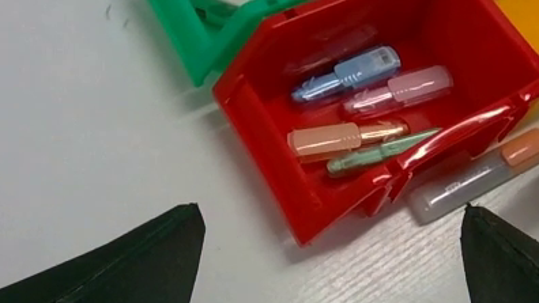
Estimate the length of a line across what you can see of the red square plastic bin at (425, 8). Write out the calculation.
Physical span ~ 18.0 cm
Edges: (251, 155), (501, 13)
Span in the image = sqrt((501 - 251)**2 + (155 - 13)**2) = 288 px
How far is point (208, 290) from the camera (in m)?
0.32
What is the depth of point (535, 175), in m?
0.39
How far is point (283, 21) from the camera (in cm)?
31.3
